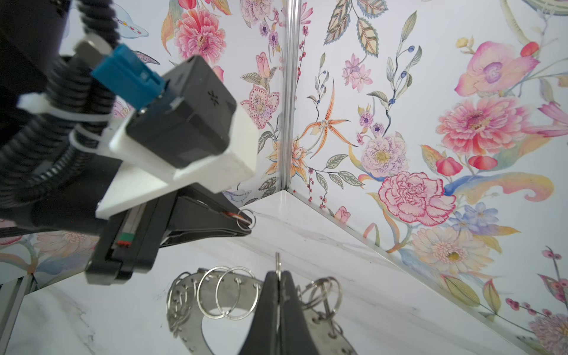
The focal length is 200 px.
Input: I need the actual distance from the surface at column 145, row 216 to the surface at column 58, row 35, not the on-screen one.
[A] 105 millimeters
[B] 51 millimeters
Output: [A] 105 millimeters
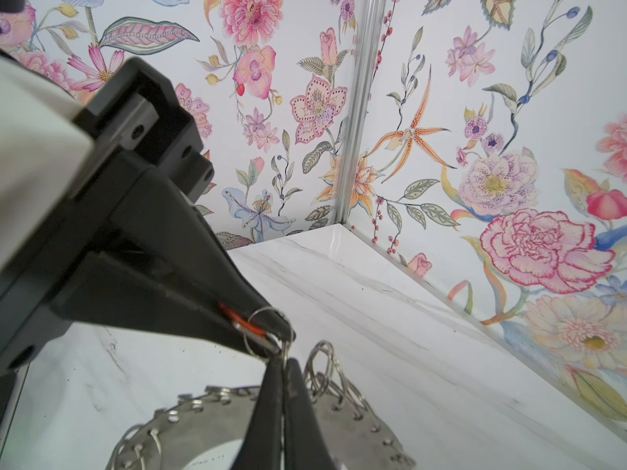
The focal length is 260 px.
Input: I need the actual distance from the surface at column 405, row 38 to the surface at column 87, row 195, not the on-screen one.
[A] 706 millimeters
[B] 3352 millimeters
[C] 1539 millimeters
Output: [A] 706 millimeters
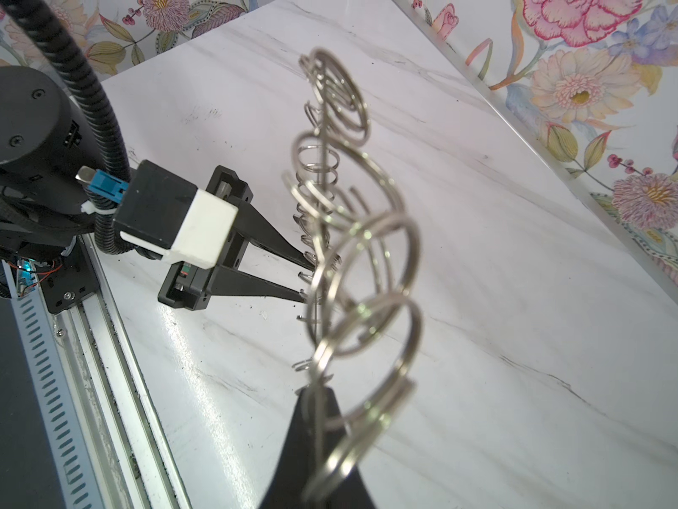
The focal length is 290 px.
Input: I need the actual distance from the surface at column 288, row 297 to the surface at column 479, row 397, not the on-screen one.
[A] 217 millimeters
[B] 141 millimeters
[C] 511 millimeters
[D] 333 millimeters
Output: [D] 333 millimeters
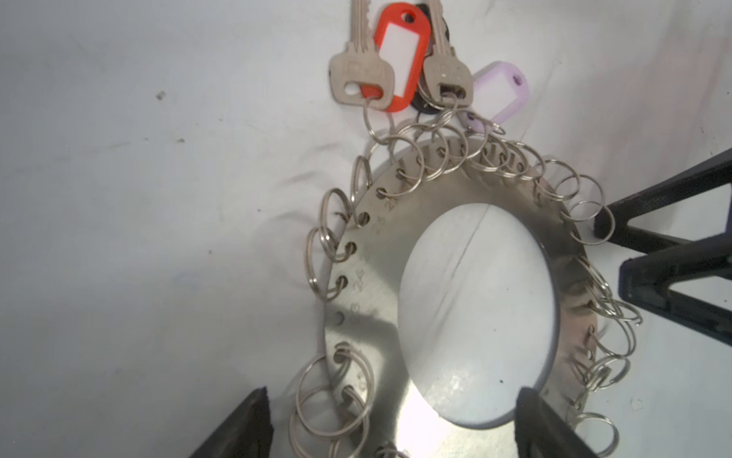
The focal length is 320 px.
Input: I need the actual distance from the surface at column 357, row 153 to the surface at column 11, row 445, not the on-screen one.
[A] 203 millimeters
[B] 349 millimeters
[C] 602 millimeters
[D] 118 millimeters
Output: [D] 118 millimeters
